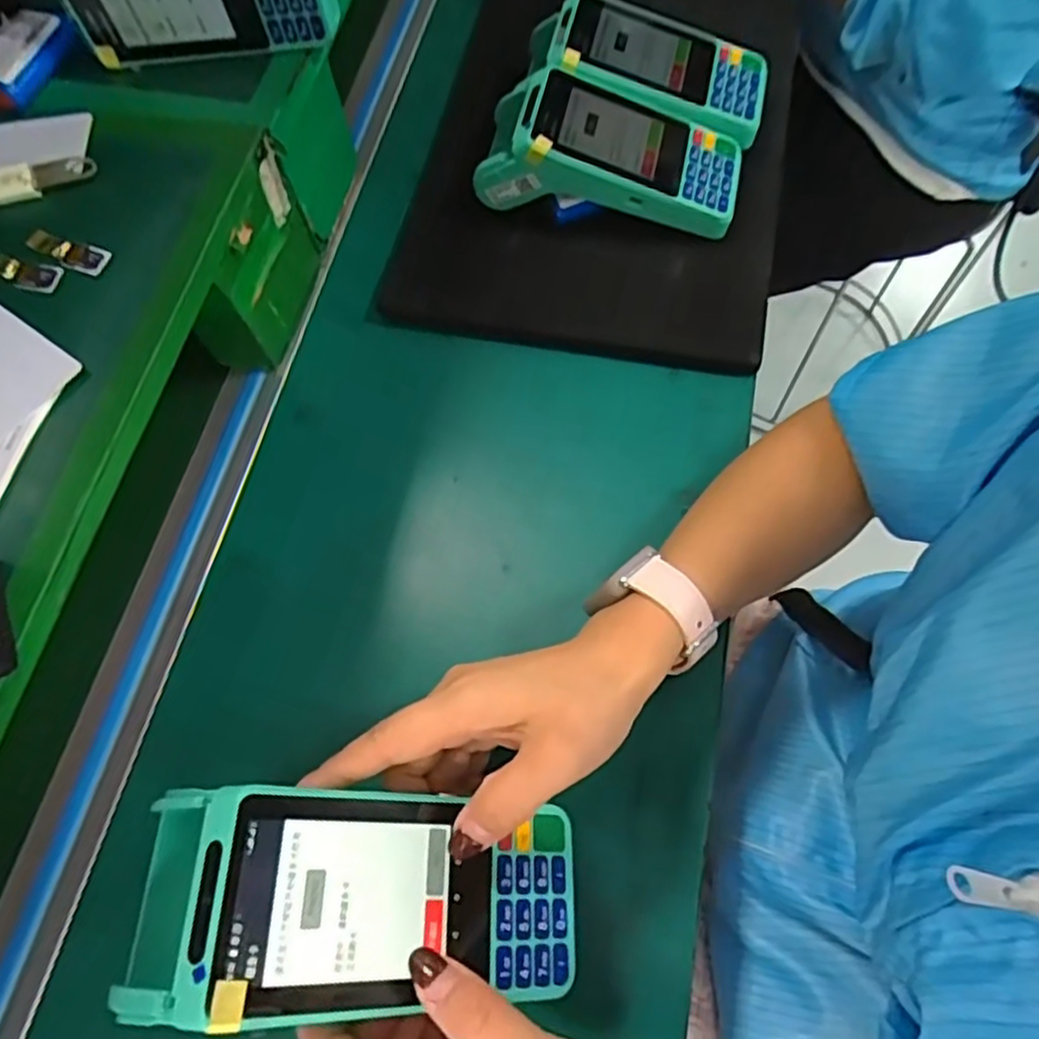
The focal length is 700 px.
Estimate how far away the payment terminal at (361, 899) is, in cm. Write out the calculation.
Opposite edges: (137, 917), (573, 914)
Actual span ≈ 17.4 cm
Span in pixels = √((573 − 137)² + (917 − 914)²) = 436 px
Distance = focal length × actual span / span in pixels = 700 × 17.4 / 436 = 27.9 cm
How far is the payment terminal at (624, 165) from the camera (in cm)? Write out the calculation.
Opposite edges: (493, 139), (740, 172)
Actual span ≈ 17.0 cm
Span in pixels = √((740 − 493)² + (172 − 139)²) = 249 px
Distance = focal length × actual span / span in pixels = 700 × 17.0 / 249 = 47.8 cm
